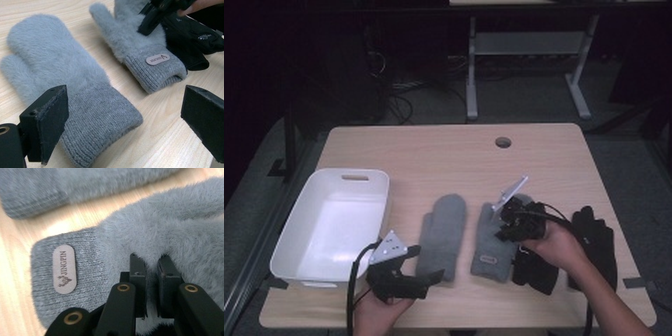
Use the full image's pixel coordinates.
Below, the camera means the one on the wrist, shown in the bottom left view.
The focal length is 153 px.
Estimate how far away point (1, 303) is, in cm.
15.2
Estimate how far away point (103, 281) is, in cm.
9.5
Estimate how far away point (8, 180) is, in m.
0.139
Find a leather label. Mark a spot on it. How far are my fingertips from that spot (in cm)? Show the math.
Where the fingertips would meet: pixel (144, 260), depth ≈ 11.2 cm
Leather label: pixel (64, 269), depth ≈ 9.7 cm
Forward = object depth − fingertip depth = 9.7 − 11.2 = -1.5 cm
Right of the fingertips ≈ -5.2 cm
Down from the fingertips ≈ 0.4 cm
Straight-line distance = √(forward² + right² + down²) = √((-1.5)² + (-5.2)² + 0.4²) = 5.4 cm
